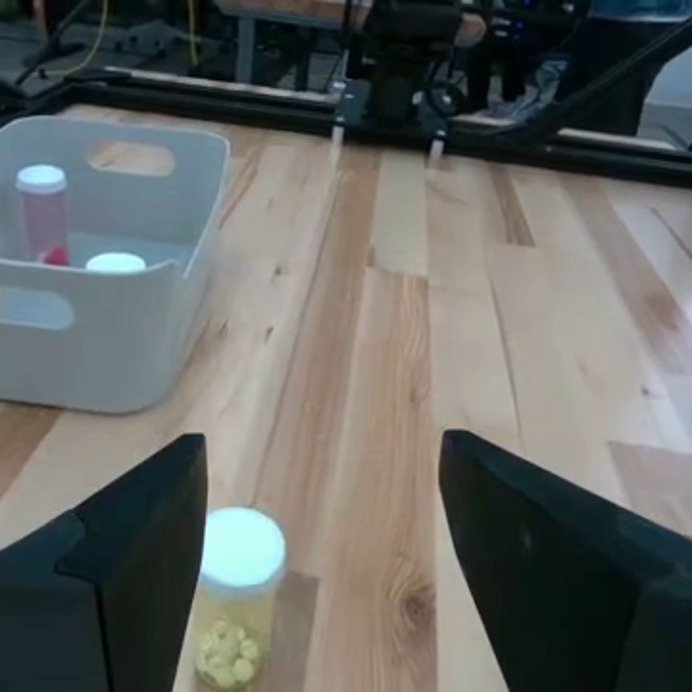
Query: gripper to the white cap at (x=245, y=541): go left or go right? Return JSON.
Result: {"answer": "left"}
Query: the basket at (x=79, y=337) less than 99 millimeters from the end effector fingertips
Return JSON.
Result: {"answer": false}
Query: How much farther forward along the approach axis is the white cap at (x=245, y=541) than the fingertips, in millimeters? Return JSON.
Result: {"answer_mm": 56}
